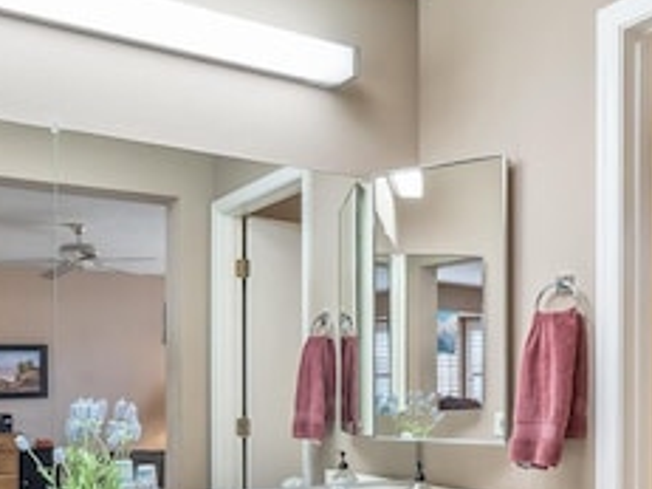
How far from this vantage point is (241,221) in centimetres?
226

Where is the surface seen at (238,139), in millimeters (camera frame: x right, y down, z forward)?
(-251, -281, 2291)

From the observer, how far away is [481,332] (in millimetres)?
2227

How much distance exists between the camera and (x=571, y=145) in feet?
6.66

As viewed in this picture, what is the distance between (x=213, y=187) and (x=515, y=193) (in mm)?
853

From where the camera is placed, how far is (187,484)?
6.64 feet

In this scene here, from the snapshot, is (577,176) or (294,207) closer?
(577,176)

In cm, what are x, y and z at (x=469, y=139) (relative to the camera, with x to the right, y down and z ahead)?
(44, -30, 240)

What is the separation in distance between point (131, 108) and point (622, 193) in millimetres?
1275

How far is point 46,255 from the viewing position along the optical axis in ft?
6.47

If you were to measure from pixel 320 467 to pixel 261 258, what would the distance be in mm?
664

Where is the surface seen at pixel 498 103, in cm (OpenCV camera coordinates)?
(50, -39, 230)

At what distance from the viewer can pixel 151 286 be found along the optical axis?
207cm

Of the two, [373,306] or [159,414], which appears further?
[373,306]

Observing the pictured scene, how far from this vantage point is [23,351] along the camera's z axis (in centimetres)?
188

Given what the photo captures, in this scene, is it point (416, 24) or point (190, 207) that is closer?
point (190, 207)

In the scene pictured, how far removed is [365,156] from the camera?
8.22 ft

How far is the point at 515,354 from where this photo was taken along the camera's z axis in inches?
83.7

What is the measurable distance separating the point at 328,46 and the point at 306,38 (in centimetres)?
8

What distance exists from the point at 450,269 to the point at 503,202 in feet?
0.85

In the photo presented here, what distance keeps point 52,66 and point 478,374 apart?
1.42 meters
